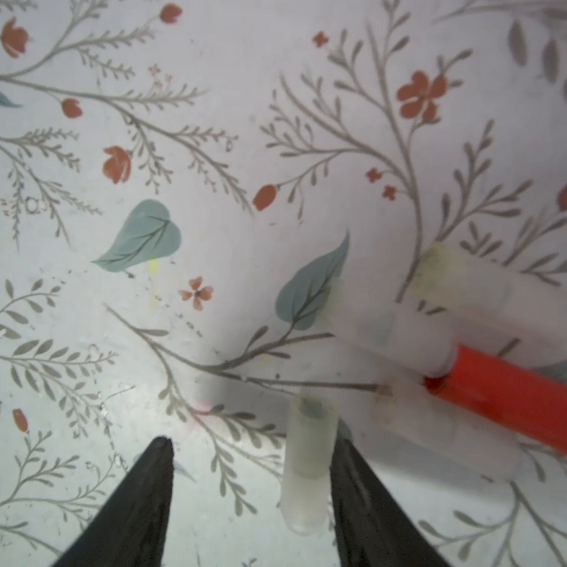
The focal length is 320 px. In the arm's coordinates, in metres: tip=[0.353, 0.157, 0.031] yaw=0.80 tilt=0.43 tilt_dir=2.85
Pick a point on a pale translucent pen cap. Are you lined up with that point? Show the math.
Pale translucent pen cap: at (309, 406)
Going straight down, the gripper lands at: (258, 425)
Offset right in the picture ≈ 0.017 m
Offset up in the picture ≈ 0.010 m
Picture right, in the arm's axes = (cos(yaw), sin(yaw)) = (cos(0.80), sin(0.80)) = (0.697, 0.717)
Picture up, in the arm's axes = (-sin(yaw), cos(yaw)) = (-0.717, 0.697)
Move = offset right * picture right + offset up * picture up = 0.017 * (0.697, 0.717) + 0.010 * (-0.717, 0.697) = (0.005, 0.019) m
Goal = tip + move = (0.353, 0.157) + (0.005, 0.019) = (0.358, 0.176) m
Length of the move = sqrt(0.005^2 + 0.019^2) = 0.01965 m
Lined up (within 0.02 m)? 0.01965 < 0.02, so yes
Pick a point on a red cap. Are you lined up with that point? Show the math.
Red cap: at (536, 406)
Going straight down, the gripper lands at: (258, 425)
Offset right in the picture ≈ 0.075 m
Offset up in the picture ≈ 0.021 m
Picture right, in the arm's axes = (cos(yaw), sin(yaw)) = (cos(0.80), sin(0.80)) = (0.697, 0.717)
Picture up, in the arm's axes = (-sin(yaw), cos(yaw)) = (-0.717, 0.697)
Move = offset right * picture right + offset up * picture up = 0.075 * (0.697, 0.717) + 0.021 * (-0.717, 0.697) = (0.037, 0.068) m
Goal = tip + move = (0.353, 0.157) + (0.037, 0.068) = (0.390, 0.225) m
Length of the move = sqrt(0.037^2 + 0.068^2) = 0.077 m
Lined up (within 0.02 m)? 0.077 >= 0.02, so no
